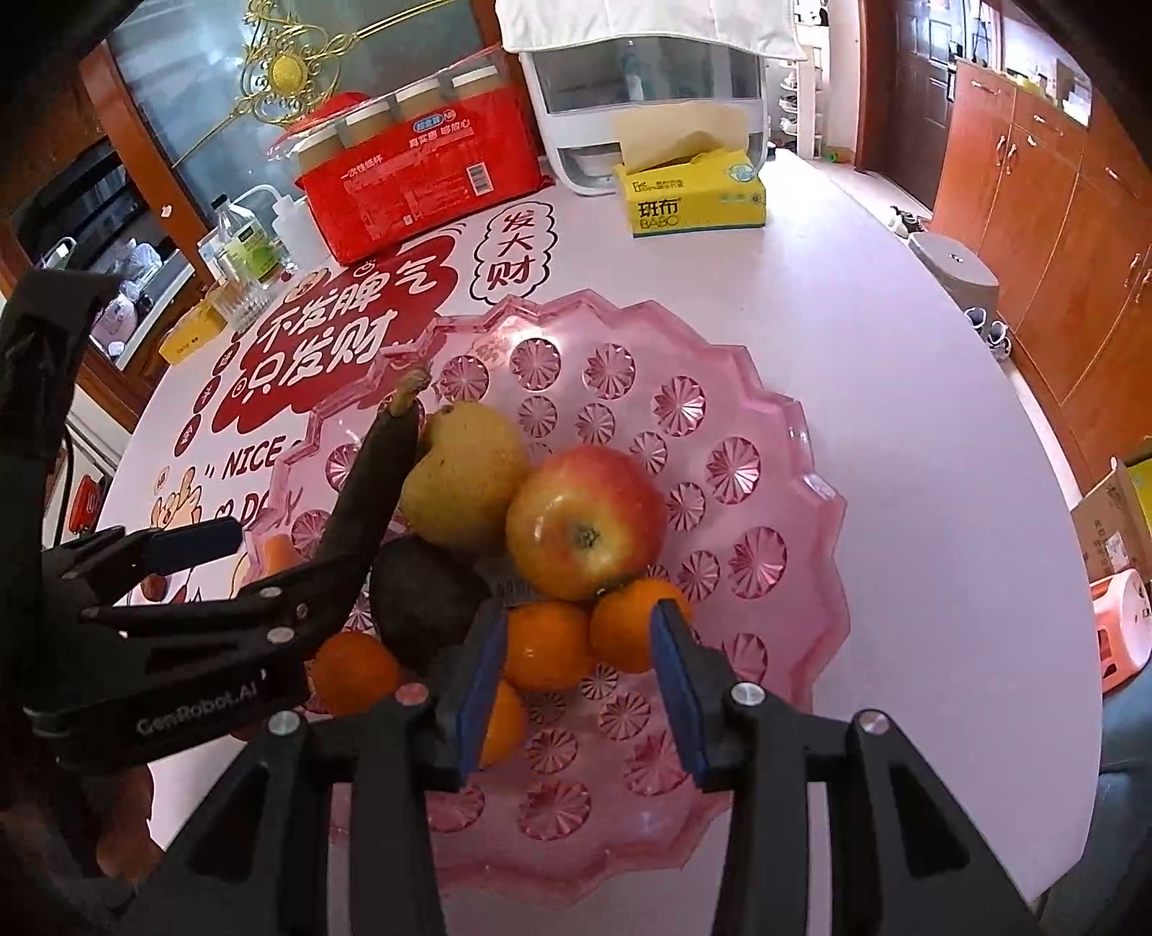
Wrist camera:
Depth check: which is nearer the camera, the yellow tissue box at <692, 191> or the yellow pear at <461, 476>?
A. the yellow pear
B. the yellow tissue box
A.
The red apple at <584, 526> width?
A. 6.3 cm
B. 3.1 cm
A.
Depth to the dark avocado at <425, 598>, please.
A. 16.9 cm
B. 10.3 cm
A.
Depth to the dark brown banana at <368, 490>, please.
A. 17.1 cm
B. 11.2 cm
A.
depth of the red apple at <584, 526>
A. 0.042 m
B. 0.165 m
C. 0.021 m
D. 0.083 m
B.
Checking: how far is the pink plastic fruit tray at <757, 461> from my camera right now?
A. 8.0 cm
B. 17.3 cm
B.
